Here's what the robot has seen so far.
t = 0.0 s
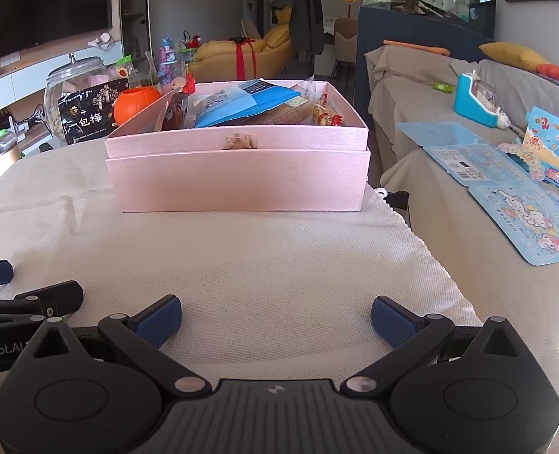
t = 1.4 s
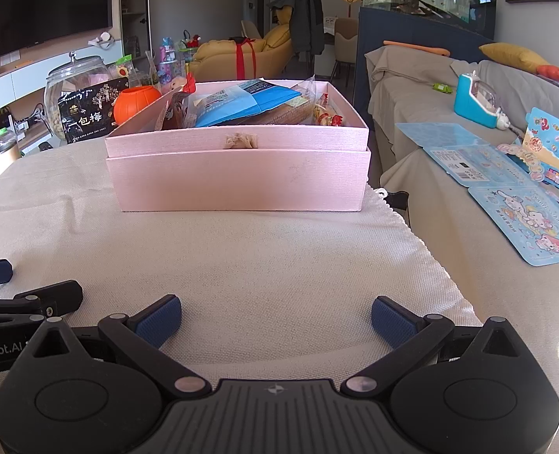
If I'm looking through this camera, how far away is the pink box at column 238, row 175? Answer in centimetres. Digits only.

20.3

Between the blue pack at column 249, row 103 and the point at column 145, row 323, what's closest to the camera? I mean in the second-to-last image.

point at column 145, row 323

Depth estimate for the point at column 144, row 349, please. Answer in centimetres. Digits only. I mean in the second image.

6.7

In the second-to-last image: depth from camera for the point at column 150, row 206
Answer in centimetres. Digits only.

21.9

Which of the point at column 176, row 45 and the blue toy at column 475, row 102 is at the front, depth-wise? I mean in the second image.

blue toy at column 475, row 102

